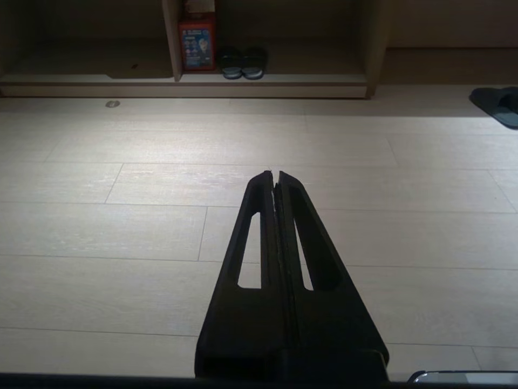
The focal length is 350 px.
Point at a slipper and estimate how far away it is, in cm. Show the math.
Location: (492, 99)
Edge pixels: (492, 117), (511, 91)
Span in pixels = √((511 - 492)² + (117 - 91)²) = 32 px
Actual span ≈ 12.3 cm
Depth = focal length × actual span / span in pixels = 350 × 12.3 / 32 = 134.5 cm
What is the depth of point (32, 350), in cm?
75.1
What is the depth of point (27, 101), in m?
1.525
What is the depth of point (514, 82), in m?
1.542
